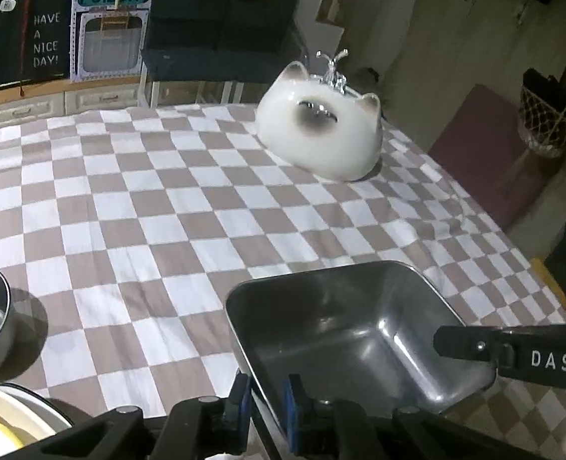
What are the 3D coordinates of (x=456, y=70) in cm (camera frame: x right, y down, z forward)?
(119.8, -116.4, 227.3)

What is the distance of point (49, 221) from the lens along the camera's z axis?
0.316 meters

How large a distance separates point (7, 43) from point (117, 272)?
187.6cm

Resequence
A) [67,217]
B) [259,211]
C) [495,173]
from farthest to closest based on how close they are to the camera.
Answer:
[495,173]
[259,211]
[67,217]

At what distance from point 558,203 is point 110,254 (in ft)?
7.593

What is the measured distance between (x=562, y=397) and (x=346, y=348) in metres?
0.345

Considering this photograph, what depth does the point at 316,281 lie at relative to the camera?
0.215 m

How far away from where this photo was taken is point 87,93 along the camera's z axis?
171.5cm

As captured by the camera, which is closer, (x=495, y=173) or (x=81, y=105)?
(x=81, y=105)

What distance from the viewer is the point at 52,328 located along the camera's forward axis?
0.240m

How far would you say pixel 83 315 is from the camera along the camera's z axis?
257 mm

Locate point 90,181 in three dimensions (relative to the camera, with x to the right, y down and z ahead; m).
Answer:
(-0.208, -0.060, 0.371)

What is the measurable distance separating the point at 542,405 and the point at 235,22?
6.611 ft

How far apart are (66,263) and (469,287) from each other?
439 mm

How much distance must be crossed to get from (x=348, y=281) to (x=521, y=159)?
190.1 cm

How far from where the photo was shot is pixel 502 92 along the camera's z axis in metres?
1.982

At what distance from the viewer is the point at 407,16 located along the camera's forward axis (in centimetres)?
250.9

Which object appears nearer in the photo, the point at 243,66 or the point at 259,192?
the point at 259,192

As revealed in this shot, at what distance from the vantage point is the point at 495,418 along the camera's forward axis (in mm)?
287

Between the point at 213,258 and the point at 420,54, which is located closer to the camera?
the point at 213,258

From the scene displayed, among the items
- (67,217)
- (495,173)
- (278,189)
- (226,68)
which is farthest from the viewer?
(495,173)

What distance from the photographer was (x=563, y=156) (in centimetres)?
145.7

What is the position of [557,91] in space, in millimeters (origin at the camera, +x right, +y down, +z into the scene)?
(1262, -710, 1314)
